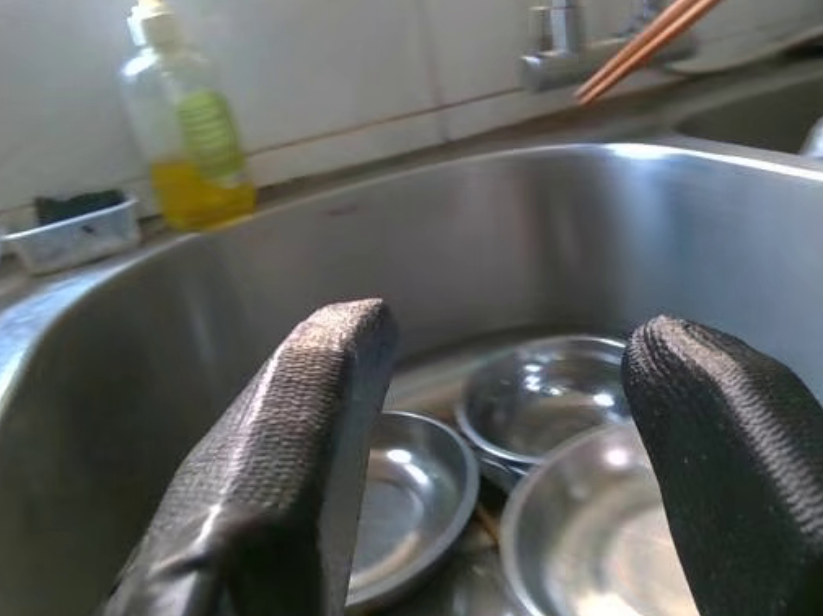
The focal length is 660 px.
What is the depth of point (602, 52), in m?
0.526
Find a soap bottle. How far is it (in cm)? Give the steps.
Location: (180, 116)
Endpoints: (126, 105), (214, 75)
Size in pixels = √((214 − 126)² + (105 − 75)²) = 93 px
Physical size ≈ 6.3 cm
Distance = focal length × physical size ÷ size in pixels = 660 × 6.3 ÷ 93 = 44.7 cm
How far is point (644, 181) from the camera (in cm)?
50.6
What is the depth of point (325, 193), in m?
0.529
